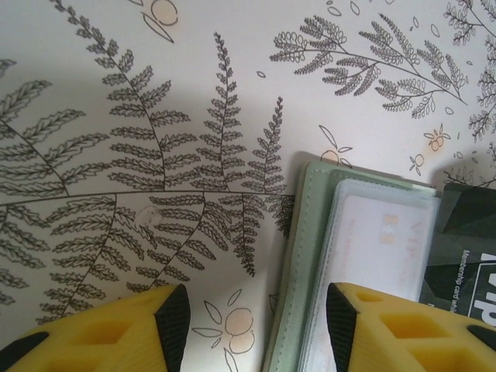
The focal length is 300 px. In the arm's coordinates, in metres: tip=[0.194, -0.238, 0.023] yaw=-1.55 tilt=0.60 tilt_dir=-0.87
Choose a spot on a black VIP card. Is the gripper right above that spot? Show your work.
Black VIP card: pixel (459, 286)
Going straight down, the gripper lands at: (241, 284)
Offset right in the picture ≈ 0.095 m
Offset up in the picture ≈ -0.014 m
Picture right, in the arm's axes = (cos(yaw), sin(yaw)) = (cos(-1.55), sin(-1.55)) = (0.021, -1.000)
Picture up, in the arm's axes = (-sin(yaw), cos(yaw)) = (1.000, 0.021)
Move = offset right · picture right + offset up · picture up = 0.095 · (0.021, -1.000) + (-0.014) · (1.000, 0.021) = (-0.012, -0.095) m
New position = tip + move = (0.194, -0.238) + (-0.012, -0.095) = (0.182, -0.333) m
Distance to move = √((-0.012)² + (-0.095)²) = 0.096 m
Lined up (within 0.02 m)? 0.096 ≥ 0.02, so no
